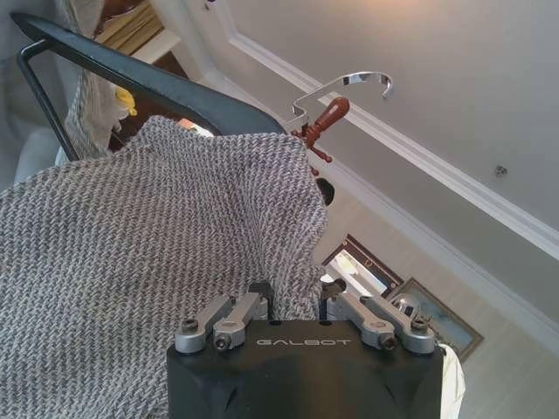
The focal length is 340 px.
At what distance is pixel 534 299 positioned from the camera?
2.982 metres

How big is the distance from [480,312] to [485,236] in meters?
0.843

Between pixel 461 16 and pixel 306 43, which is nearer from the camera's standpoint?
pixel 461 16

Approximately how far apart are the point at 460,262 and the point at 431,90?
191.1 centimetres

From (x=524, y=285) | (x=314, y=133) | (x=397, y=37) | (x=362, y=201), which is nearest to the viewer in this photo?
(x=314, y=133)

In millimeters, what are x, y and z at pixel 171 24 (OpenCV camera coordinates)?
(-1422, -2578, 4642)

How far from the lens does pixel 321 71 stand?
10.616 feet

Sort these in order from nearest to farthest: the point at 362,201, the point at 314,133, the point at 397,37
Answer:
1. the point at 314,133
2. the point at 397,37
3. the point at 362,201

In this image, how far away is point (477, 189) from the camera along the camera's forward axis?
8.715 feet

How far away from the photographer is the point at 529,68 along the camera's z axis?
1.712 metres

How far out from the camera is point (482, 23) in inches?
68.11

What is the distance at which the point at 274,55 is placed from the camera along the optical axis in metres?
3.738

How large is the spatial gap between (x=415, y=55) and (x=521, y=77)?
2.165 feet

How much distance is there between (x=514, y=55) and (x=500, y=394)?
2750 millimetres

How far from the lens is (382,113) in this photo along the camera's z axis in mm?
2979

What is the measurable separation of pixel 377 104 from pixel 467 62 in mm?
986

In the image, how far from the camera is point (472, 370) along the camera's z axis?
9.961ft

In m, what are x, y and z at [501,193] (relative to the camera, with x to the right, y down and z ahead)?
(1.683, -0.141, 2.527)

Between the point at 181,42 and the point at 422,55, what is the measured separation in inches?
145.57

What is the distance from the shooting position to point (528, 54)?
1667mm

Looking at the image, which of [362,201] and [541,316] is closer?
[541,316]

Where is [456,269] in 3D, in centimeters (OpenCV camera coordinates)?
(181.2, 57.3, 341.3)

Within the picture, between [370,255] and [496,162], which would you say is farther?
[370,255]
